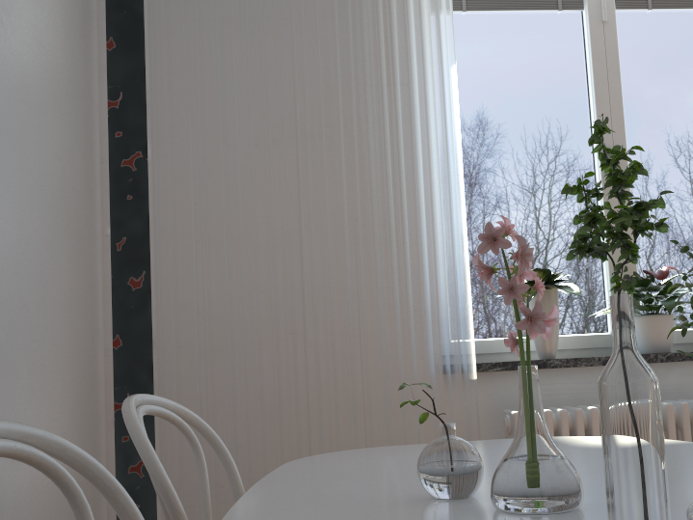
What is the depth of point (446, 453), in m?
1.082
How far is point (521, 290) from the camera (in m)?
0.967
